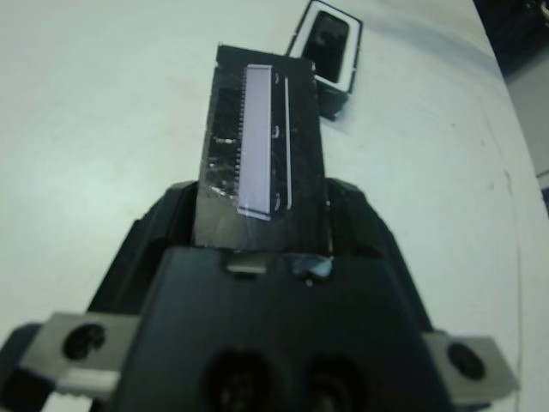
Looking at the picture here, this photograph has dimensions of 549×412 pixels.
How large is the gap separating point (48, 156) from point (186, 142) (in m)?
0.067

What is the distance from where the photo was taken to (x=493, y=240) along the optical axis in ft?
0.610

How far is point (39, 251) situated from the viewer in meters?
0.104

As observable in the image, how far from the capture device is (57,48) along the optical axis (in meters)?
0.152

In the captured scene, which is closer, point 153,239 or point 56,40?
point 153,239

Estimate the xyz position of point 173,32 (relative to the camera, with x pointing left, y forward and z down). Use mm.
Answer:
(66, 189, -132)

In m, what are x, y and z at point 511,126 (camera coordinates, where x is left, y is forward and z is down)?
(-0.285, 0.281, -0.093)

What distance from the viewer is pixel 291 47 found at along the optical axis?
181mm

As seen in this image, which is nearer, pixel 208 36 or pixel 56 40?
pixel 56 40

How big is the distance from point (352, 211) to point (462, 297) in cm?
12.7

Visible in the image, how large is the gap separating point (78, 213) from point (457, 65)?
1.364ft

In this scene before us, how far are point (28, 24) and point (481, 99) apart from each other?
0.424 m

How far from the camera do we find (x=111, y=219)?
0.118 m

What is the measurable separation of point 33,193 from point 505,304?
0.921 ft

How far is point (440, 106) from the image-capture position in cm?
24.5

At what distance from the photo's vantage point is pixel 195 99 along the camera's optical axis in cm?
16.7

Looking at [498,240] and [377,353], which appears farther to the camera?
[498,240]

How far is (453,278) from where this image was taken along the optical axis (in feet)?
0.519

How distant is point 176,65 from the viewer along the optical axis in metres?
0.175

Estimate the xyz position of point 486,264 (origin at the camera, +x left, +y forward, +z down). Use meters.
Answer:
(-0.156, 0.173, 0.040)

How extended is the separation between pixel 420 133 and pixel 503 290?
0.132 metres

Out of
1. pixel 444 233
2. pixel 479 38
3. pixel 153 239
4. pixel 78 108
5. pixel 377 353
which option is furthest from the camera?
pixel 479 38

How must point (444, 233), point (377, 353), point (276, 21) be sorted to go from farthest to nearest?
point (276, 21)
point (444, 233)
point (377, 353)
